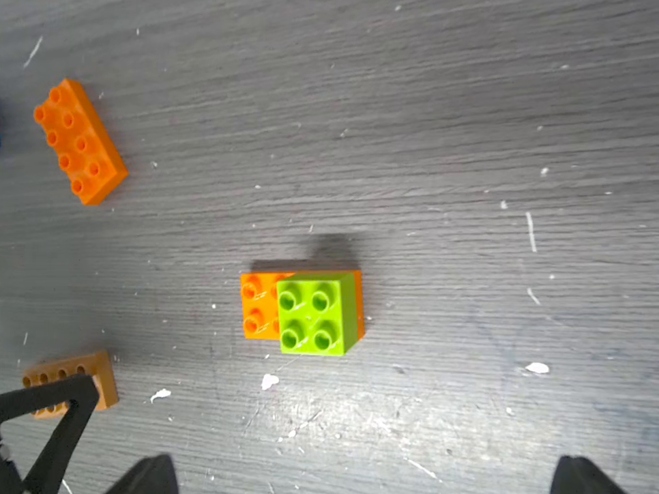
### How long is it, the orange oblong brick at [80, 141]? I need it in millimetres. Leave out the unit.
68

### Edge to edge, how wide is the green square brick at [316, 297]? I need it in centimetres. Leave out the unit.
3.5

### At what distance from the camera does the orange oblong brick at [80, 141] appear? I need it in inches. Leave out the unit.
10.5

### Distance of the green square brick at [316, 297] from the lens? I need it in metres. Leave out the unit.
0.203

